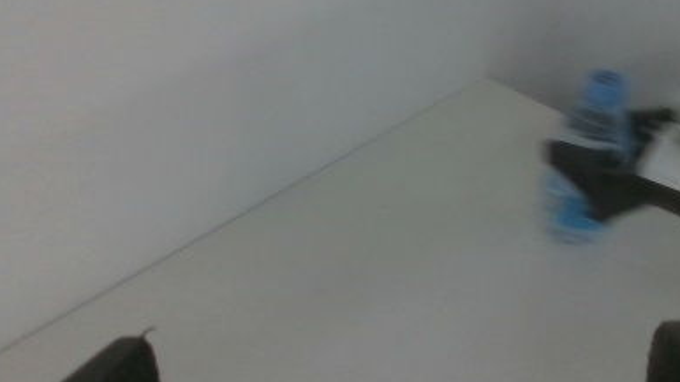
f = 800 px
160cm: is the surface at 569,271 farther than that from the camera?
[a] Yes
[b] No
b
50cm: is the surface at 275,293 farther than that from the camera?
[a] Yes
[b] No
a
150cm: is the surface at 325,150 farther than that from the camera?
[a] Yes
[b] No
b
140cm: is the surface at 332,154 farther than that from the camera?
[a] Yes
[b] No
b
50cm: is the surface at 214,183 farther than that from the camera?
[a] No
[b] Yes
b
